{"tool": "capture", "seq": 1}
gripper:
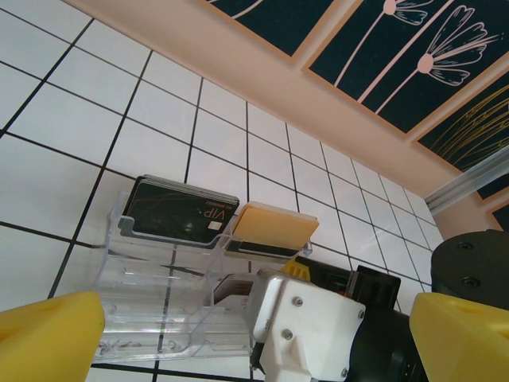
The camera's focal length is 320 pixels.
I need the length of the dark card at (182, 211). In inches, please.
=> Best guess, 3 in.
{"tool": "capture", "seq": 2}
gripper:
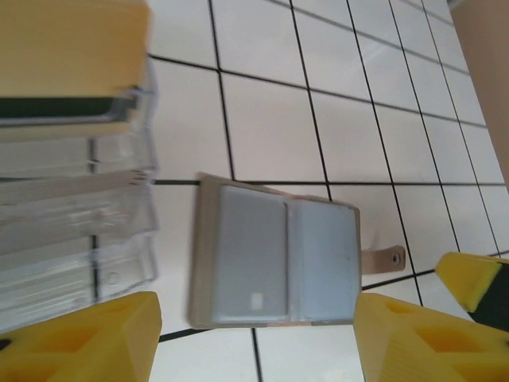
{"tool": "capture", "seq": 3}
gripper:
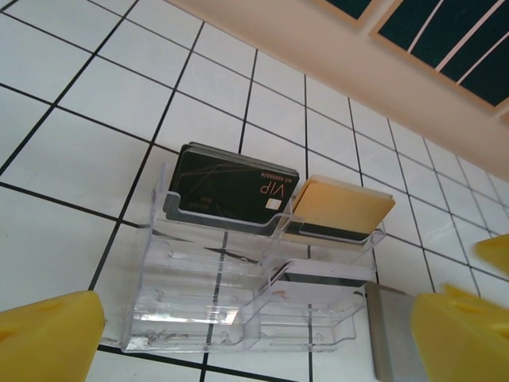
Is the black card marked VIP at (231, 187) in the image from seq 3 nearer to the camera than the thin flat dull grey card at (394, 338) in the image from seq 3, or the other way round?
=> The black card marked VIP sits closer.
